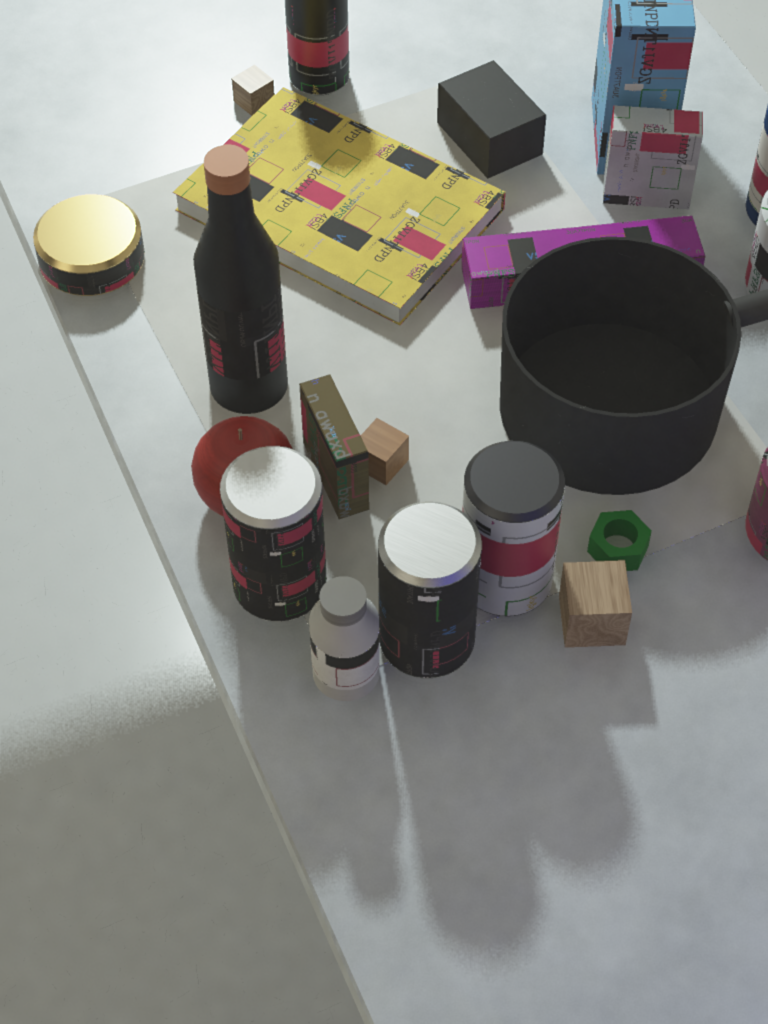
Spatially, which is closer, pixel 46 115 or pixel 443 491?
pixel 443 491

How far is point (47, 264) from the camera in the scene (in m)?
1.41

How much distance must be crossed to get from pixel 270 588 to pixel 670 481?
31.3 cm

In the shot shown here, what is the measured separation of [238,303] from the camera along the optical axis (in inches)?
49.66

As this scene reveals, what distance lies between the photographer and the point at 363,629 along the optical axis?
1.16 meters

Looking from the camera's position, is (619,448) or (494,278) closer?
(619,448)

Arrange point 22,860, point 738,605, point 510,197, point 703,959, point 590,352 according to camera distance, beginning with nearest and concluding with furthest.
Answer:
point 703,959
point 738,605
point 590,352
point 510,197
point 22,860

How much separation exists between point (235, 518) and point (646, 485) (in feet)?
1.06

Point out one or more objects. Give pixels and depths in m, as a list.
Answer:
- book (353,204): 1.460 m
- can (89,245): 1.416 m

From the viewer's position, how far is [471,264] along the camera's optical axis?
1.40 m

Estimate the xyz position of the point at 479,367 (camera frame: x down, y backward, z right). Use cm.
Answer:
(-11.1, -138.8, 7.3)

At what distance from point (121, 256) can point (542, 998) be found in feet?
2.16

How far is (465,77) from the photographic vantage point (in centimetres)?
151.1

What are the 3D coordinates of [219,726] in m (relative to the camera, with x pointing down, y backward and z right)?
(0.237, -2.000, -0.182)

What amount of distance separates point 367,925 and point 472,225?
0.59m

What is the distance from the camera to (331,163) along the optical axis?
1.49 m

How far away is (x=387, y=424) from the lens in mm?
1319

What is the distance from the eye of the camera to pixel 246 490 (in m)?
1.17
